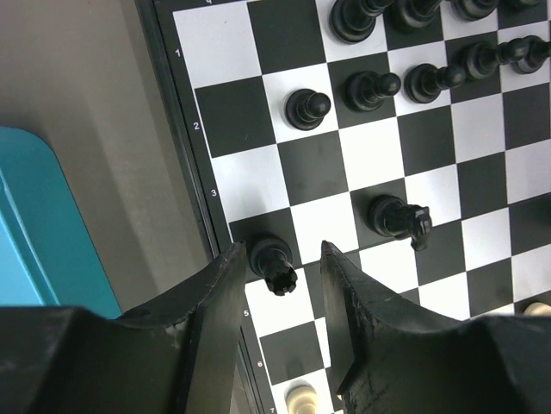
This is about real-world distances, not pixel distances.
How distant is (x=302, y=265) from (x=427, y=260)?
0.082 metres

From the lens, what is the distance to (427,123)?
0.640ft

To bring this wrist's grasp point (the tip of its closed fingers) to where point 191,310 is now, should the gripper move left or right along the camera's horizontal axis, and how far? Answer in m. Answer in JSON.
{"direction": "left", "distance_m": 0.021}

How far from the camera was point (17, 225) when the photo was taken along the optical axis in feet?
0.434

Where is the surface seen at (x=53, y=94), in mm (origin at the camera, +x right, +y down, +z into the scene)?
(-117, -59, 173)

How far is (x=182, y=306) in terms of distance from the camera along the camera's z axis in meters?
0.079

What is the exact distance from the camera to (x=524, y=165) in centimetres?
21.5

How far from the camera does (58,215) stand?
16.3 centimetres

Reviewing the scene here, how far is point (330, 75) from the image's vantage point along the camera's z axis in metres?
0.179

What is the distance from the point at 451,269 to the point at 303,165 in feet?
0.402

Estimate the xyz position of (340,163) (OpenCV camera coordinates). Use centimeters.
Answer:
(3.4, -2.5, 18.9)

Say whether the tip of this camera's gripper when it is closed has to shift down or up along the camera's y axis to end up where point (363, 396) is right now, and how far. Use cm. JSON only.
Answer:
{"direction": "down", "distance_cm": 2.2}

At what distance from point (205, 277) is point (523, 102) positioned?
21.9cm

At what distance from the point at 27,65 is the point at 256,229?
0.143 metres

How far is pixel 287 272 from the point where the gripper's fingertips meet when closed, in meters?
0.013

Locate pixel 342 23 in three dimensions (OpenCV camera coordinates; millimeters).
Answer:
(31, -91, 165)

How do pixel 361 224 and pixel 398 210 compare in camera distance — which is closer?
pixel 398 210

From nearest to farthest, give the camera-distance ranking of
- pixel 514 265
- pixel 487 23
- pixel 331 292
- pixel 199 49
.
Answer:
pixel 331 292
pixel 199 49
pixel 487 23
pixel 514 265

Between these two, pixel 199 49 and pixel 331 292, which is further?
pixel 199 49

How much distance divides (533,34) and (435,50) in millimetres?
66

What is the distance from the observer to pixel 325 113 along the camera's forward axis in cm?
15.2

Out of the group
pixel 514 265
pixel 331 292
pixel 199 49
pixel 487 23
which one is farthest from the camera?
pixel 514 265

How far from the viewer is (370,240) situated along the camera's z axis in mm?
202

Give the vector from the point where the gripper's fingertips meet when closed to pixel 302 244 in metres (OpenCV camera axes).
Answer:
(0.012, 0.002, 0.045)

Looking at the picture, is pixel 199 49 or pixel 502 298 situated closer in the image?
pixel 199 49

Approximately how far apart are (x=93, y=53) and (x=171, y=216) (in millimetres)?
95

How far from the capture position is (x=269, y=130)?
0.584ft
